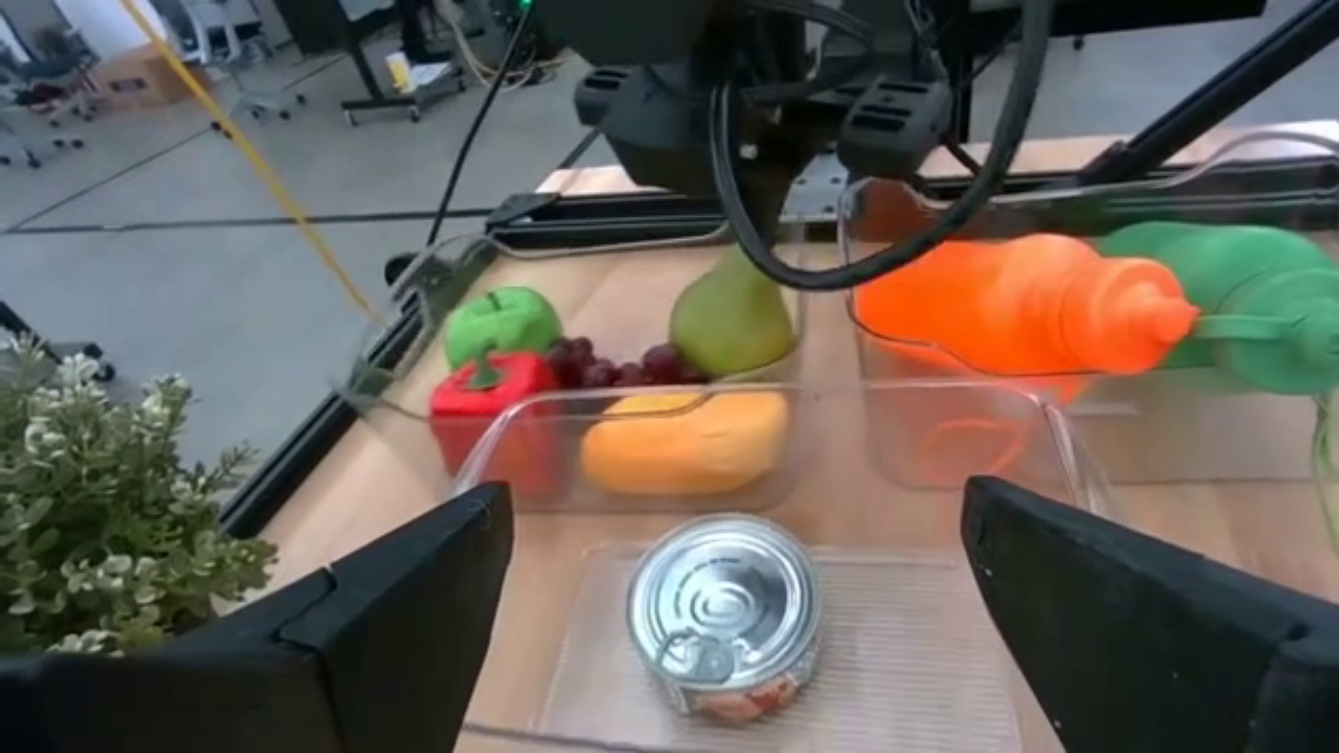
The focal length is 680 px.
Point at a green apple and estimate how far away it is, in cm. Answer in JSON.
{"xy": [503, 325], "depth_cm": 41.9}
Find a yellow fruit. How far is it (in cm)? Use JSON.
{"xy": [681, 438], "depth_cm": 35.6}
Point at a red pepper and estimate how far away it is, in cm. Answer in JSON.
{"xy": [480, 398], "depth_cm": 37.1}
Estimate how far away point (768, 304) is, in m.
0.41
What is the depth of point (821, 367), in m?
0.46
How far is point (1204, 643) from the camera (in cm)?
6.3
